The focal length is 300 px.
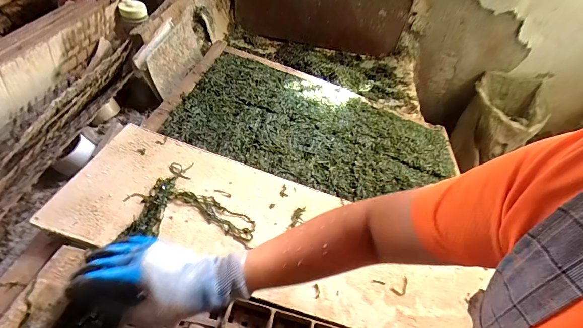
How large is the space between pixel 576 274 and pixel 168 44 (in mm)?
848

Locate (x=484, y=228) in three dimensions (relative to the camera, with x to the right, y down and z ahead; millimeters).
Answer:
(153, 51, 236)

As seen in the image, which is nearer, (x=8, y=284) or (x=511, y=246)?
(x=511, y=246)

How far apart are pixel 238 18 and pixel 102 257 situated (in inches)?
51.73

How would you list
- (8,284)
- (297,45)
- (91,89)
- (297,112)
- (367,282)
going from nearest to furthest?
(8,284) < (367,282) < (91,89) < (297,112) < (297,45)

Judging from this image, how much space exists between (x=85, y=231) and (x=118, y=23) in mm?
620

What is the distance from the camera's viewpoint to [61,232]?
1.304 feet

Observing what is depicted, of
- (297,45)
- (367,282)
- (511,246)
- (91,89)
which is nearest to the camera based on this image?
(511,246)

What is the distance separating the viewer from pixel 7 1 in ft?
4.205

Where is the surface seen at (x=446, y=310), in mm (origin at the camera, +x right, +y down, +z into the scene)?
(261, 246, 500)

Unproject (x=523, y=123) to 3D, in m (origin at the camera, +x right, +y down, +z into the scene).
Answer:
(1.106, -0.193, 1.420)

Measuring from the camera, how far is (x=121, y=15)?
776mm

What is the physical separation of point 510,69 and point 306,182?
55.18 inches

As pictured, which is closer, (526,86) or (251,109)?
(251,109)

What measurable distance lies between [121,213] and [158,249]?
0.152m

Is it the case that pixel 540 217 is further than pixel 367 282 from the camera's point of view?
No

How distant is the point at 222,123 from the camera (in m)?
0.656

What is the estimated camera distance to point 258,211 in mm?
520

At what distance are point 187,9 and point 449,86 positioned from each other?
4.244 ft

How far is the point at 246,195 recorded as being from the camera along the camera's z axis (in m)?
0.535

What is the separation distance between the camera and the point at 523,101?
1467mm

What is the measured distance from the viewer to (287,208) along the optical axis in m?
0.544

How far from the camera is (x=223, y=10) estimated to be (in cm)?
131.2
